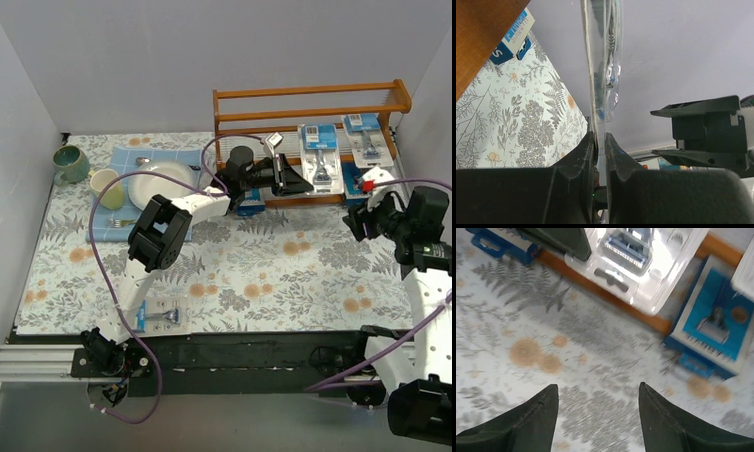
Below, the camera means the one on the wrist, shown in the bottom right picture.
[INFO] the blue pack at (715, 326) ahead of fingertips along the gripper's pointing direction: 18.4 centimeters
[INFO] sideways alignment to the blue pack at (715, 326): 17.2 centimeters right
